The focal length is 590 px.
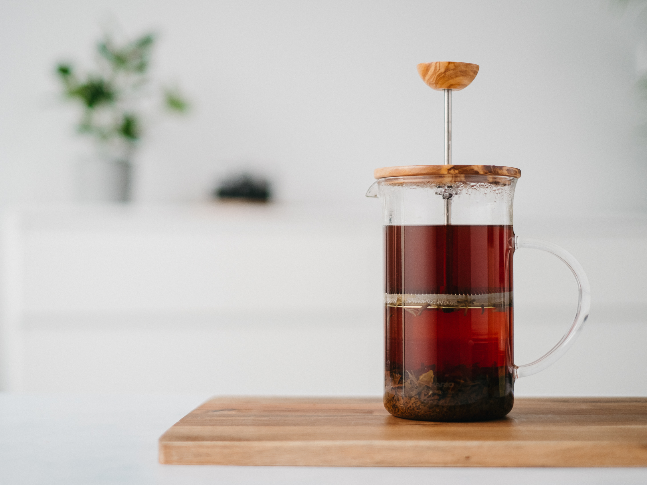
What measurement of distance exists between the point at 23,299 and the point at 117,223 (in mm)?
419

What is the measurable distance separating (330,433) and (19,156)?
2467 millimetres

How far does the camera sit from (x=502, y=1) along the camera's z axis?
258cm

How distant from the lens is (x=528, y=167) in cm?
258

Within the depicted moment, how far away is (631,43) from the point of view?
8.60ft

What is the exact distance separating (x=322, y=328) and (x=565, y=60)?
1.63 m

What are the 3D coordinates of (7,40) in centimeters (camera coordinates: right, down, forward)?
(-138, -88, 257)

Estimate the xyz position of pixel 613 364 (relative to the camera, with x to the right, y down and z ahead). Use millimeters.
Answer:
(1061, 445, 2156)

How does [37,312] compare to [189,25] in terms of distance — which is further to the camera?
[189,25]

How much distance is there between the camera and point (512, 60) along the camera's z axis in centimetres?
259

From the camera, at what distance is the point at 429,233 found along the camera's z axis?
0.59m

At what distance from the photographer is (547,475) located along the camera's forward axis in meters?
0.49

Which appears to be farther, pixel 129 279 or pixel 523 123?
pixel 523 123

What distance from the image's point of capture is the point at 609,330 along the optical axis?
215 centimetres

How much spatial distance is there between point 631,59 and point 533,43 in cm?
45

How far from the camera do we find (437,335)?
0.59 m

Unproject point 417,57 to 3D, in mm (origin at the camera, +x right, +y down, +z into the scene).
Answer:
(411, -814, 2590)

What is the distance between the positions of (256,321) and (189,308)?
239mm

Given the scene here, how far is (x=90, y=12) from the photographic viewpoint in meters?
2.57

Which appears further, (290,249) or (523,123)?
(523,123)

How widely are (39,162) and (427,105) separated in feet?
5.57
